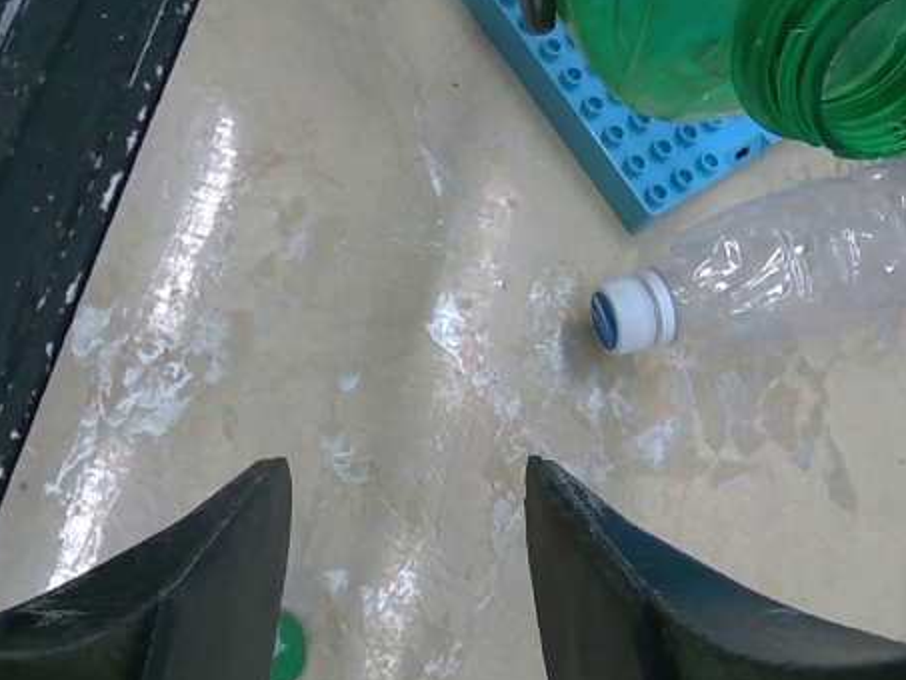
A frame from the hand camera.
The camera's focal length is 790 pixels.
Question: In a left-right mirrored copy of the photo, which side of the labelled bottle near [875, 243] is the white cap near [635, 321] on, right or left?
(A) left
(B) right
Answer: (B)

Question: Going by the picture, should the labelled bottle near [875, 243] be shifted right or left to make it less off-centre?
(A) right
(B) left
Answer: (B)

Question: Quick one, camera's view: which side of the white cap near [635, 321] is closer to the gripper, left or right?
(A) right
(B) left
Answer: (B)

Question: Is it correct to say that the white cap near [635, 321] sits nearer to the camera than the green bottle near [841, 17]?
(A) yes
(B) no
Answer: (B)

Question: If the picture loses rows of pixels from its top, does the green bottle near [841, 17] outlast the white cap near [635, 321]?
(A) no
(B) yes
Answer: (A)

